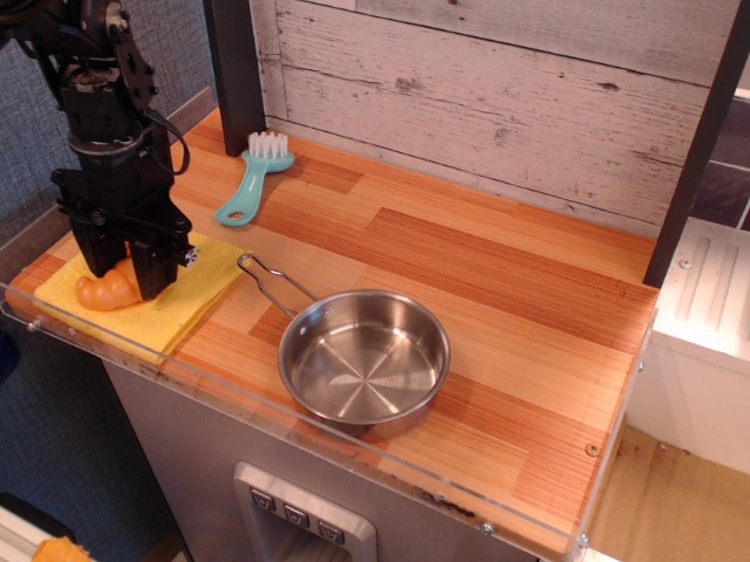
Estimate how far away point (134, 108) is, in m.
0.383
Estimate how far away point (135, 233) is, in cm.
43.1
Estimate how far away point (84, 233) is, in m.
0.441
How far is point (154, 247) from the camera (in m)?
0.421
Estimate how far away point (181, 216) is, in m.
0.418
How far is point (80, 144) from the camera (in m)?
0.385
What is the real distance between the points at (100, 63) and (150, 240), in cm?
10.2
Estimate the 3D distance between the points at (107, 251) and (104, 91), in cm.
13.0
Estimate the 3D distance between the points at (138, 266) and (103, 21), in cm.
14.8
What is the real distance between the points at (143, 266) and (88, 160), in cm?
6.9
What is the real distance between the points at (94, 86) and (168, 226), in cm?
8.6
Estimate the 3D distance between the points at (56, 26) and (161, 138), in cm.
11.2
